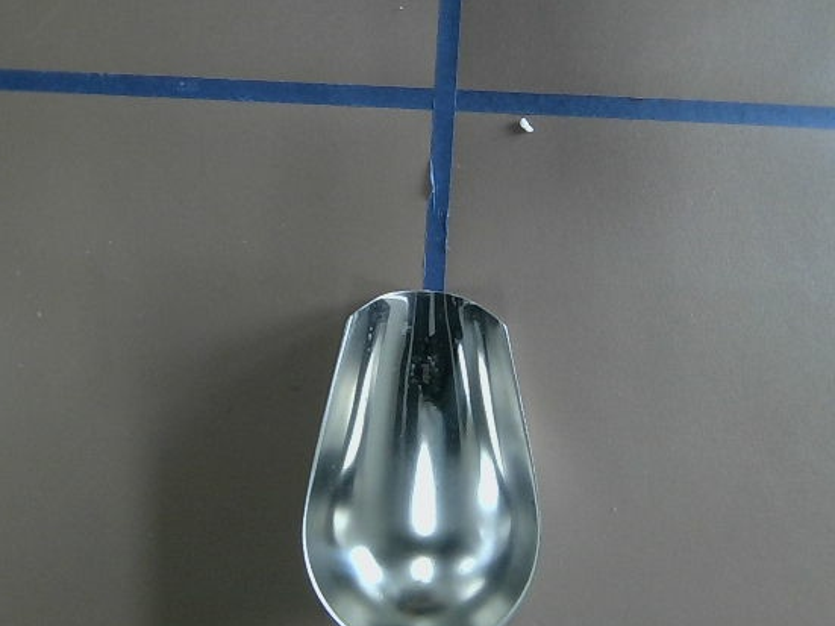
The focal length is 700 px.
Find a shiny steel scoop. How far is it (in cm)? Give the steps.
Pixel: (422, 475)
Opposite edges: (314, 466), (532, 466)
Span in the image = 532 - 314 = 218 px
Physical span ≈ 9.4 cm
Distance = focal length × physical span / span in the image = 700 × 9.4 / 218 = 30.2 cm
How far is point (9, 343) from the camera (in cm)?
33.1
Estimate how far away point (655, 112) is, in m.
0.325
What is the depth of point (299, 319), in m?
0.329
